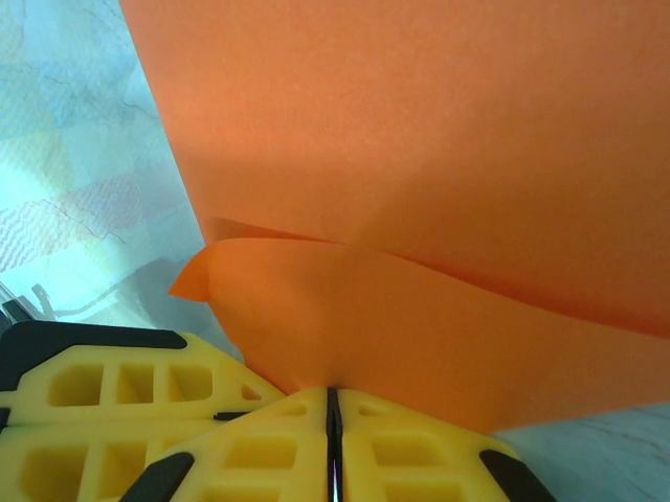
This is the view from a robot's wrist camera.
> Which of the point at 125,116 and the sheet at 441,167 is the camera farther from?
point at 125,116
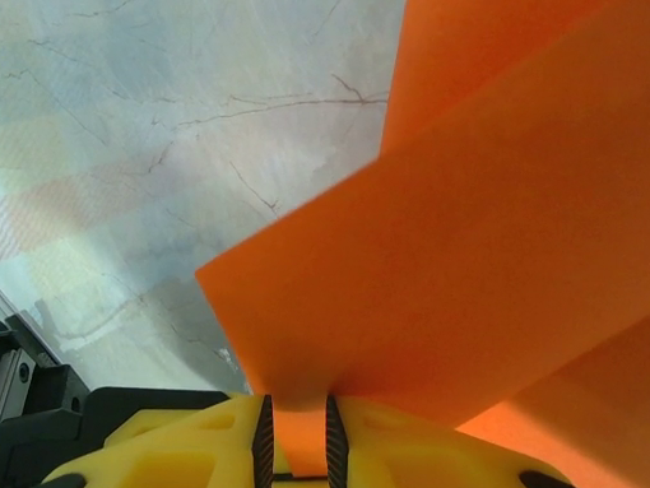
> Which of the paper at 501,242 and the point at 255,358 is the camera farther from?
point at 255,358
